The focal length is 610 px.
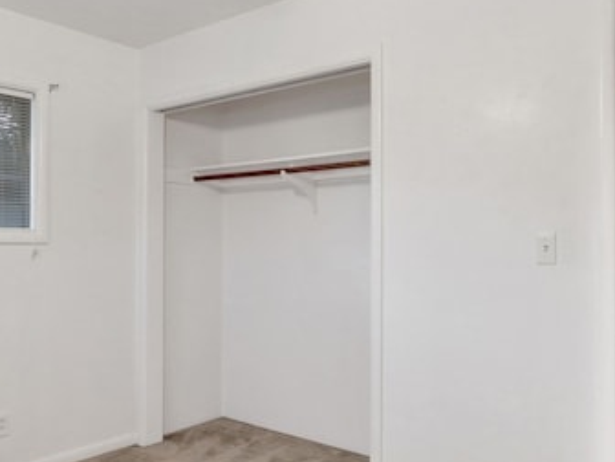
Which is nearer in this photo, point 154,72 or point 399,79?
point 399,79

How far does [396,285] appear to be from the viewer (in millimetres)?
2620

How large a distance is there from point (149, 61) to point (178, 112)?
38 cm

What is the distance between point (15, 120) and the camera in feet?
11.1

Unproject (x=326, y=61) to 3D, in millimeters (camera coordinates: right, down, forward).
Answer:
(92, -794, 2893)

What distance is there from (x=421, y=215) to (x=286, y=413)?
2.04 metres

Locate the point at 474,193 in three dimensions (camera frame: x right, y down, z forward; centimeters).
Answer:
(66, -15, 240)

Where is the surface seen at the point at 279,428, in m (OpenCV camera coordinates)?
(-0.19, 1.32, 4.04)

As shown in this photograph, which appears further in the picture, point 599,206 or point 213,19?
point 213,19

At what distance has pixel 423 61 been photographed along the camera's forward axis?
255 centimetres

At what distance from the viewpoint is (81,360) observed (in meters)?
3.57

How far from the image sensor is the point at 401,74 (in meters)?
2.62

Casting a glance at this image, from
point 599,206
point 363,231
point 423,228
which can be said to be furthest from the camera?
point 363,231

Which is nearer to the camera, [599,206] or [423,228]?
[599,206]

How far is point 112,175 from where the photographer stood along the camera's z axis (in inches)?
147

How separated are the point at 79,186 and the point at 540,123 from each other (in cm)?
256

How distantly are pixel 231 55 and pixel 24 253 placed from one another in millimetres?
1544

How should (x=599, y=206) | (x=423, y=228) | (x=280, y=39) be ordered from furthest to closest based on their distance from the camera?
(x=280, y=39) > (x=423, y=228) > (x=599, y=206)

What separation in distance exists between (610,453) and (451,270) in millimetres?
860

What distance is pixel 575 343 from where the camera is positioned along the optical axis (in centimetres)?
214

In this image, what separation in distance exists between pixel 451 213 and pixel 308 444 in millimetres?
2018

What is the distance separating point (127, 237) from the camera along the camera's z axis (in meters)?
3.81

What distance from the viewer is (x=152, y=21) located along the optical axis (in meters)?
3.40
